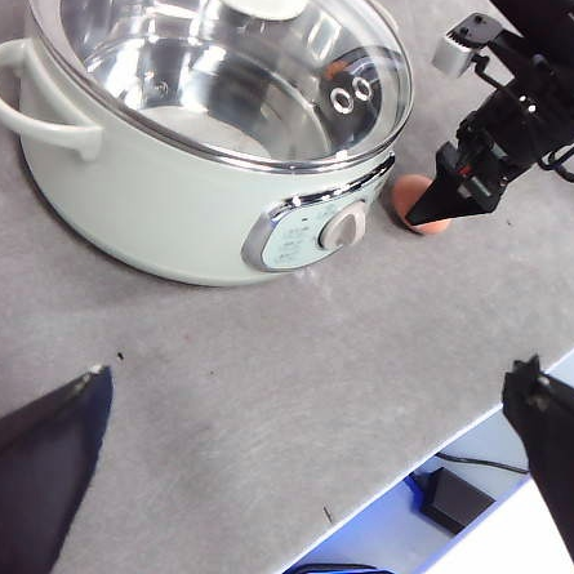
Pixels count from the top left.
- How far would my fingertips travel in a straight line to get to the lid at pixel (252, 61)? A rough figure will do.
- 38 centimetres
- What side-to-side motion aligns the claw with the brown egg at pixel (412, 186)? A rough figure will do.
- 9 centimetres right
- What lateral correction lines the TCP up with the pot at pixel (208, 119)? A rough figure will do.
- 9 centimetres left
